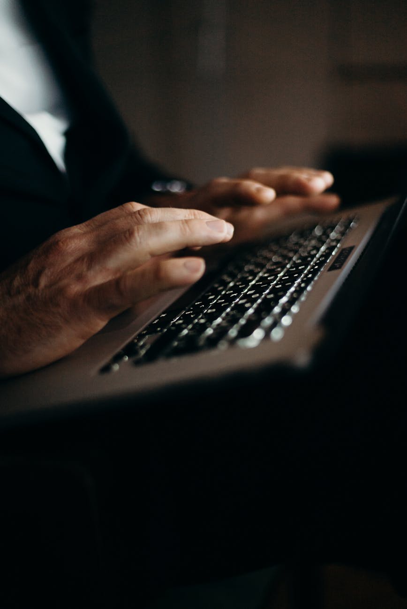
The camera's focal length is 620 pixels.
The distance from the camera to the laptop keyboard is 465mm.
